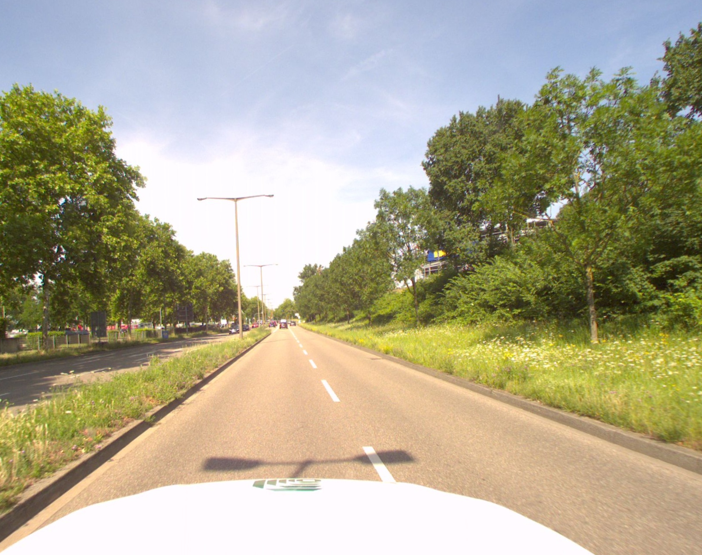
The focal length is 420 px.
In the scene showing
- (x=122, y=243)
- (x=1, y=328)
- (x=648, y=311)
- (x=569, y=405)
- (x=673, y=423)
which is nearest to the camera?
(x=673, y=423)

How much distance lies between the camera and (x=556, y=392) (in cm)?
704

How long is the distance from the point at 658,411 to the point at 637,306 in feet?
37.0

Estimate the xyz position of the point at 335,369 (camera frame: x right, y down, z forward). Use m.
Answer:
(-0.58, 2.86, 13.13)

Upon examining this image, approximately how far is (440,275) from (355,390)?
1395 inches

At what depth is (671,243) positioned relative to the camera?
48.3ft

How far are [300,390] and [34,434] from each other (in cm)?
556

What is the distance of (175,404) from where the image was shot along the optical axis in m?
7.20

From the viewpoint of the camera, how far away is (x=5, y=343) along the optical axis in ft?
101

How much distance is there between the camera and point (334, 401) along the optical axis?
7.86 metres

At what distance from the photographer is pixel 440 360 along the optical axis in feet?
39.3

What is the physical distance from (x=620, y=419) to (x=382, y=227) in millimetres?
21067

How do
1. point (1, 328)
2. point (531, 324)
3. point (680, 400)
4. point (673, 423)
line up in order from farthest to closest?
point (1, 328)
point (531, 324)
point (680, 400)
point (673, 423)

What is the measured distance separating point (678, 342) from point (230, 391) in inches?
421

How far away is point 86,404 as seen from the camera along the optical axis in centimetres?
560

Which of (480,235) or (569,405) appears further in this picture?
(480,235)

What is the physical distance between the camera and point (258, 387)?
935cm

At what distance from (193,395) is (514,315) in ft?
52.3

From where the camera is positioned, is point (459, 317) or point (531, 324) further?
point (459, 317)

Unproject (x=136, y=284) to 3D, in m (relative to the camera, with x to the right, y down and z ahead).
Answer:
(-19.75, 0.49, 35.96)

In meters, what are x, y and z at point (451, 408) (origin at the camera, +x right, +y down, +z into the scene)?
(1.62, 2.19, 7.26)

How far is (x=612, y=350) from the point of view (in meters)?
12.0

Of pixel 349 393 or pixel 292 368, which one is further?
pixel 292 368
